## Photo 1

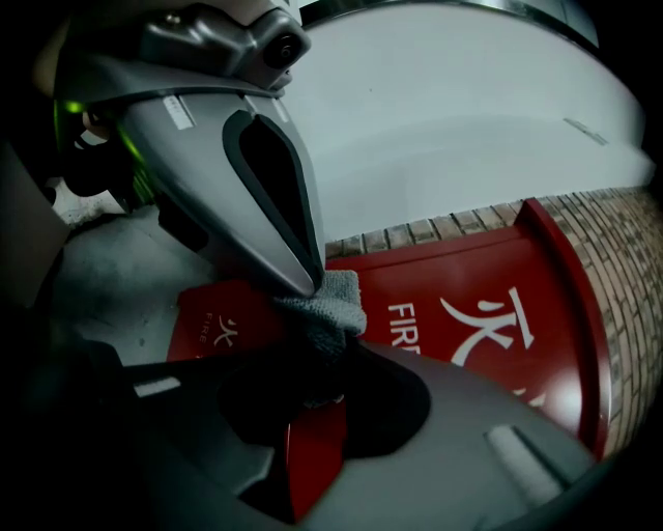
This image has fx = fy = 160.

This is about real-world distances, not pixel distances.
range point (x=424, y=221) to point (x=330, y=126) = 33.0 centimeters
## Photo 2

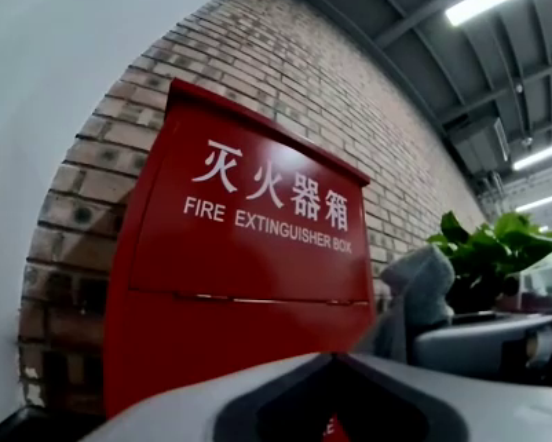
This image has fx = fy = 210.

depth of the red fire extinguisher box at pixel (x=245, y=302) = 19.6 centimeters
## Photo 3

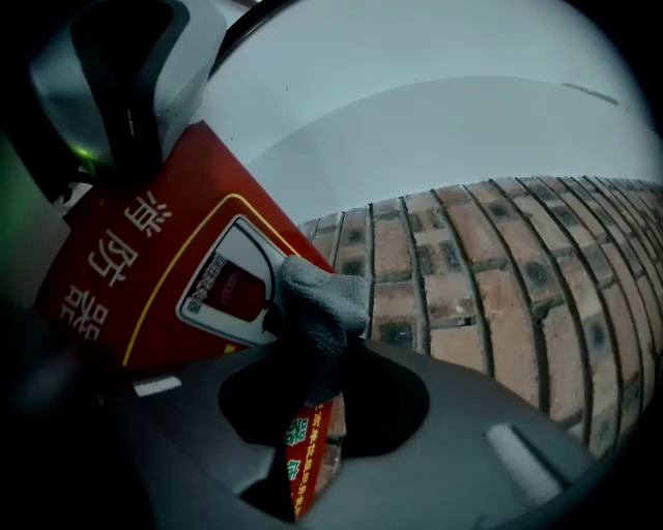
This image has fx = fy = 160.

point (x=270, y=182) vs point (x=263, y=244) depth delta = 21.0 centimeters
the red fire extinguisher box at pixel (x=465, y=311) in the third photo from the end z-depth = 8.1 centimeters
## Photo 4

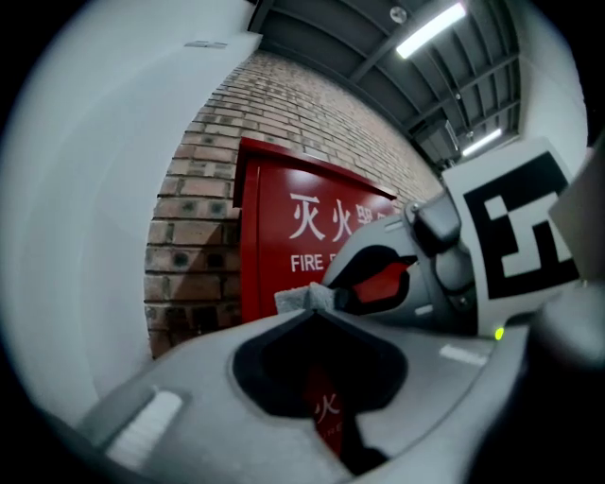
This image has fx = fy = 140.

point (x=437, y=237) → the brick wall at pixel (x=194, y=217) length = 39.6 centimeters
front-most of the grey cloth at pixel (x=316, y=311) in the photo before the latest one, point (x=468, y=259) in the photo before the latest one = the grey cloth at pixel (x=316, y=311) in the photo before the latest one
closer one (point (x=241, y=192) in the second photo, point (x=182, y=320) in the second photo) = point (x=182, y=320) in the second photo
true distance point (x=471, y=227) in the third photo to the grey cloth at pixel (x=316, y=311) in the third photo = 22.5 centimeters
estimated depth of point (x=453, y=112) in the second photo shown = 212.0 centimeters
